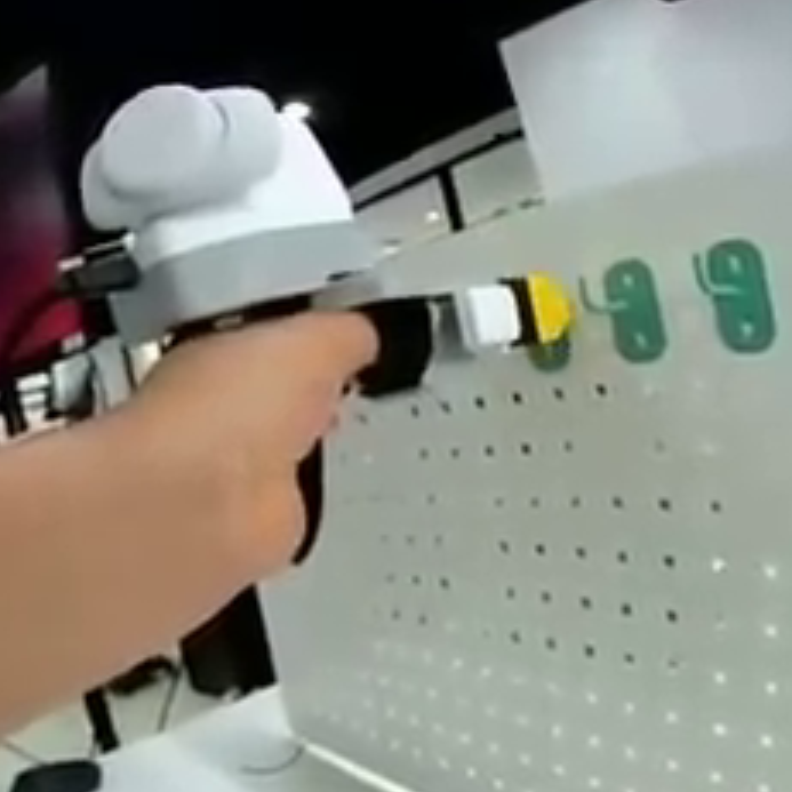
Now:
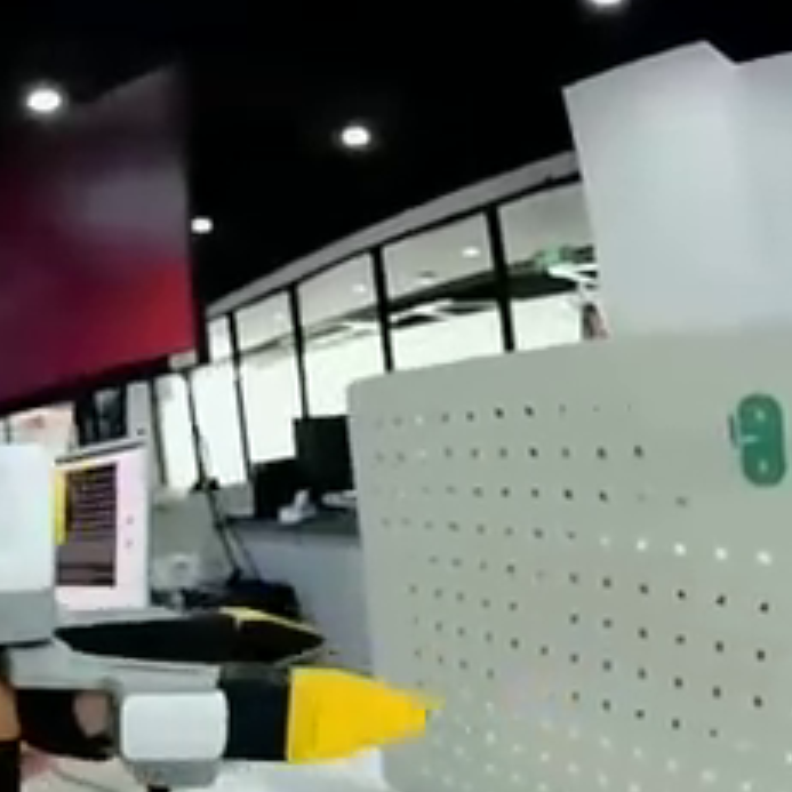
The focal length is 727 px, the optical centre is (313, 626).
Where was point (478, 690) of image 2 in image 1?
[346, 625]
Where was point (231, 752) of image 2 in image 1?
moved
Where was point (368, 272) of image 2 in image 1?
hidden
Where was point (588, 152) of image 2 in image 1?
[527, 100]
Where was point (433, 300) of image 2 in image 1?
hidden
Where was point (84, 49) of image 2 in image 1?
[18, 56]
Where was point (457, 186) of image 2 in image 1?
[407, 153]
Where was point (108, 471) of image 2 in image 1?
hidden
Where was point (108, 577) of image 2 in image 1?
hidden
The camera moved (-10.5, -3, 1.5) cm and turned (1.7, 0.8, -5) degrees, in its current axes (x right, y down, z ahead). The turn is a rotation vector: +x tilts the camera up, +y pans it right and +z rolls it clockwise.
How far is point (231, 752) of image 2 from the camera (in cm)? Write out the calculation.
In image 1: it moved, so can't triangulate
Estimated depth ≈ 22.2 cm
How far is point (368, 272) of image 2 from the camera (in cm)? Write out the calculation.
In image 1: hidden, so can't triangulate
Estimated depth ≈ 456.7 cm
